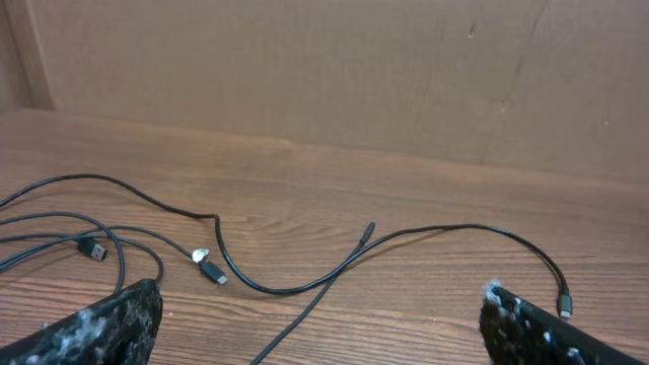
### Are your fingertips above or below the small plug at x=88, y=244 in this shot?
below

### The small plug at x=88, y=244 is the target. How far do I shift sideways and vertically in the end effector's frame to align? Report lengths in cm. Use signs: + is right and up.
[-22.7, -11.9]

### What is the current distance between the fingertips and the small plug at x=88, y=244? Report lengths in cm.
31.6

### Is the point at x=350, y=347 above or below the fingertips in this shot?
below

